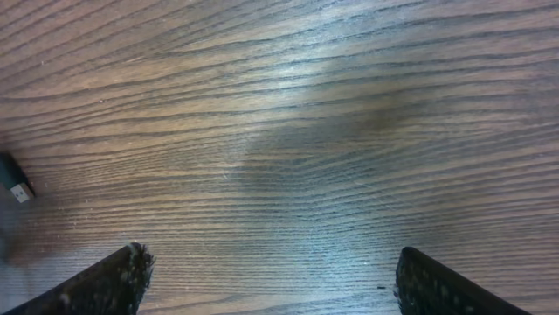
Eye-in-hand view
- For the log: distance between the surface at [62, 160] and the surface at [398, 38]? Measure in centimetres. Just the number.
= 22.9
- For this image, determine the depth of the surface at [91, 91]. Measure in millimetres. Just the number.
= 180
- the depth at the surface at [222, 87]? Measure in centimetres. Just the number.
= 16.1
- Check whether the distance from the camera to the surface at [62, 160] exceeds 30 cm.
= nope
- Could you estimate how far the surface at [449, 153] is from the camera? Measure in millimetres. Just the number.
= 143
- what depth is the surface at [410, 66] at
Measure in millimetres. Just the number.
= 137
